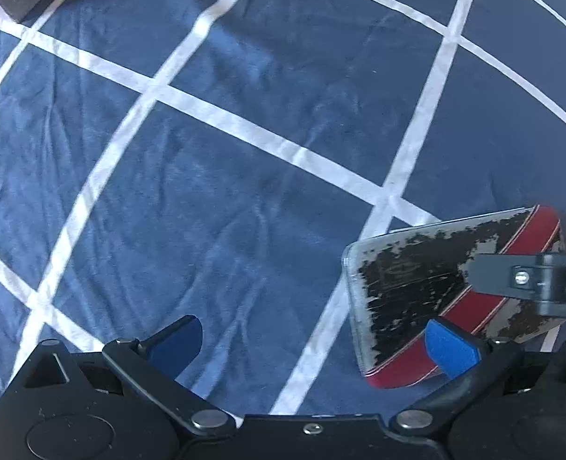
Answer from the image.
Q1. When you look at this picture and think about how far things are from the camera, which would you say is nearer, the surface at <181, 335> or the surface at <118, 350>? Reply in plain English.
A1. Looks like the surface at <118, 350>.

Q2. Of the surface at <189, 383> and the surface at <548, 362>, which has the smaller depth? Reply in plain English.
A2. The surface at <548, 362>, I think.

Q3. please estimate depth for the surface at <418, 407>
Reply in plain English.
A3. I'd estimate 63 mm.

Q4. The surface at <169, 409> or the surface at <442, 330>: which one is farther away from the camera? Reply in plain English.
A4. I'd go with the surface at <442, 330>.

